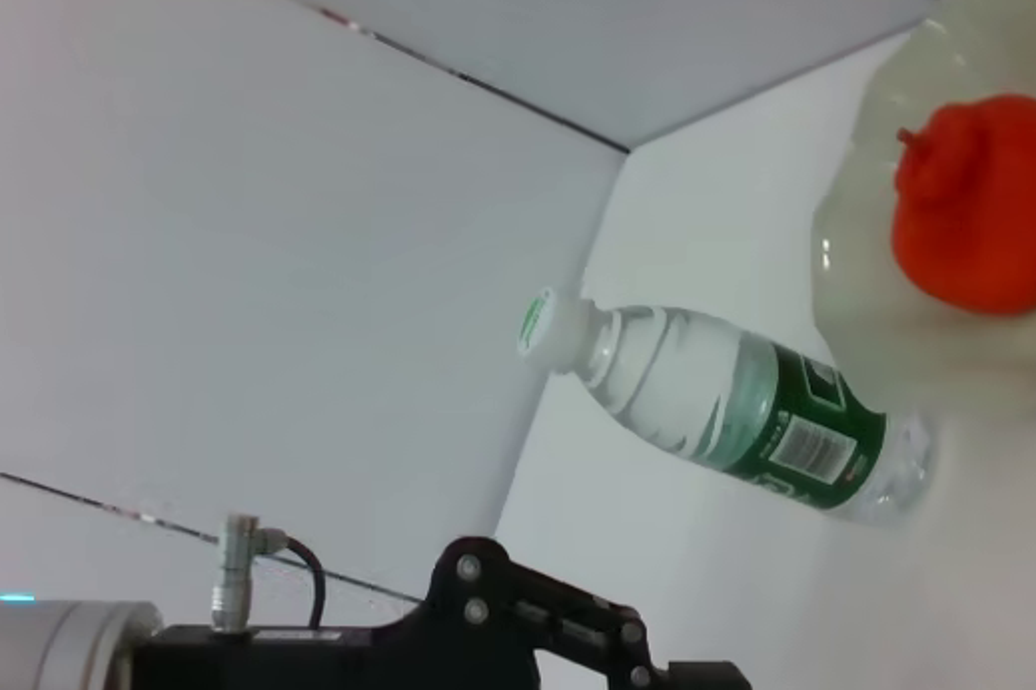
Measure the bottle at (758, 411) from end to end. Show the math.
Actual size ≈ 18.2 cm
Opposite edges: (525, 316), (927, 481)
Size in the image = √((927 − 525)² + (481 − 316)²) = 435 px
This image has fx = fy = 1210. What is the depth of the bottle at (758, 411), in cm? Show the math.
Depth = focal length × actual size / size in the image = 1210 × 18.2 / 435 = 50.6 cm
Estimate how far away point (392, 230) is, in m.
0.945
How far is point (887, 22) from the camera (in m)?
0.665
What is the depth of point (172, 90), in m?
0.895
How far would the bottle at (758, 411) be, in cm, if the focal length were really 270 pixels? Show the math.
Depth = focal length × actual size / size in the image = 270 × 18.2 / 435 = 11.3 cm
